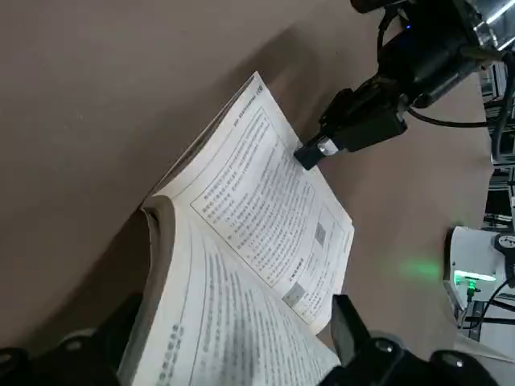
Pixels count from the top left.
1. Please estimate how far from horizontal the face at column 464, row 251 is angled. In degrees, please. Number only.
81
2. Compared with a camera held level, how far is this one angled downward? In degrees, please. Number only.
46
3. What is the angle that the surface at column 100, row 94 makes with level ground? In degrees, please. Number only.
0
